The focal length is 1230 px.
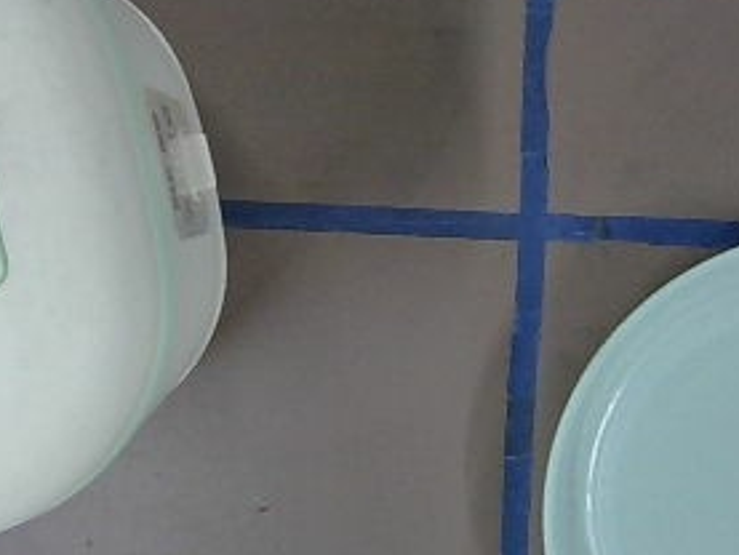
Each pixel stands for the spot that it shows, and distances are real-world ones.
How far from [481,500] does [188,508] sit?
11.0 cm

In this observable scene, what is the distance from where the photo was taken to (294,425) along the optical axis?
461 mm

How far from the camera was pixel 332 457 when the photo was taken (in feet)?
1.51

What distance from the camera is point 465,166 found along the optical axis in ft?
1.47

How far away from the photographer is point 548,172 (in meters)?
0.45

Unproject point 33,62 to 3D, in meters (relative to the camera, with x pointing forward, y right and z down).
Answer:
(0.271, -0.074, -0.048)

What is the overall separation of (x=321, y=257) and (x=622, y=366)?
0.12 m

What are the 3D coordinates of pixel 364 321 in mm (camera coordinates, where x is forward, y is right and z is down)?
(456, -2, 16)

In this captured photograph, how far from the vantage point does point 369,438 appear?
46.0 cm

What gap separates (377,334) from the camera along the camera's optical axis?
45.6cm

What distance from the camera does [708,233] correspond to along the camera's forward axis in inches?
17.59

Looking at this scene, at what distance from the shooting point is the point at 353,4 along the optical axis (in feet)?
1.46

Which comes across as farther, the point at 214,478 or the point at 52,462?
the point at 214,478

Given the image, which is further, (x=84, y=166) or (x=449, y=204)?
(x=449, y=204)

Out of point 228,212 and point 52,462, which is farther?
point 228,212

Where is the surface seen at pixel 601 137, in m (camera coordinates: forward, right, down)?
(0.445, 0.084, -0.051)

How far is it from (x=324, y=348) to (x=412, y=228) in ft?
0.18

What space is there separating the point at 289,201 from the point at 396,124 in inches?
1.90

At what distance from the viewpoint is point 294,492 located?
1.520 feet

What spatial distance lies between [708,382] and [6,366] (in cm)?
26.1

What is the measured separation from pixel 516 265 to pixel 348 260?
0.06 metres
